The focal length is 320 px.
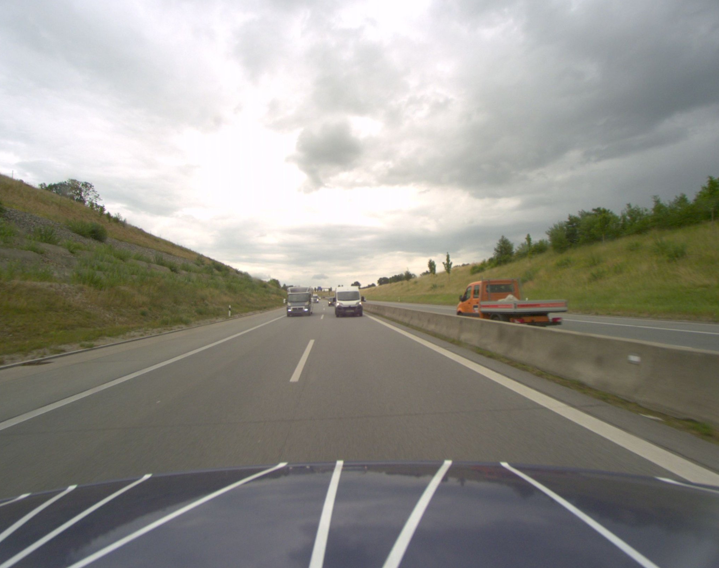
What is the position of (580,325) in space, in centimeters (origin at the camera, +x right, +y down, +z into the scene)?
(636, 123, 965)

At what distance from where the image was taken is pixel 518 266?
53.6 m

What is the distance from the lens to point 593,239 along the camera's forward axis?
145ft

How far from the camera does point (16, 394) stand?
5.73m

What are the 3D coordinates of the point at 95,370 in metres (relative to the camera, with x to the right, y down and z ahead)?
(-7.01, 2.28, 7.91)

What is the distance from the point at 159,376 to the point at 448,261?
71645mm

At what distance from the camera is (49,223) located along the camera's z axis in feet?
103

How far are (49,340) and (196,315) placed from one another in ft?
39.3

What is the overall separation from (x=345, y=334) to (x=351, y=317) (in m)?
10.6

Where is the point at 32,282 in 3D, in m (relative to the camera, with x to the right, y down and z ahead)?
(-17.32, -0.08, 15.89)

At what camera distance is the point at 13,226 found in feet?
76.1

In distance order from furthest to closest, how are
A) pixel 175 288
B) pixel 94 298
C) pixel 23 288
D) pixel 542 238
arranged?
pixel 542 238 > pixel 175 288 > pixel 94 298 > pixel 23 288

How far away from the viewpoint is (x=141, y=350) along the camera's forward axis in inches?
431

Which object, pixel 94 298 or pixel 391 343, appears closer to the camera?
pixel 391 343

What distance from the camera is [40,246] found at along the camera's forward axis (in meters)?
23.5

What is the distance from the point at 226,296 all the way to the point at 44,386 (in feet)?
113

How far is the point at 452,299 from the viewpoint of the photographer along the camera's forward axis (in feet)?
175

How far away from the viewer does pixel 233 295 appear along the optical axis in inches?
1612

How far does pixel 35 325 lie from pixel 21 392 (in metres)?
8.03

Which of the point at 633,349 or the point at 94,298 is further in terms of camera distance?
the point at 94,298

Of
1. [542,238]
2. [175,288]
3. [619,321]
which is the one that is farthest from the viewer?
[542,238]

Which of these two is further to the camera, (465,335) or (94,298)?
(94,298)

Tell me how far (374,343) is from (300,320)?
1339 centimetres
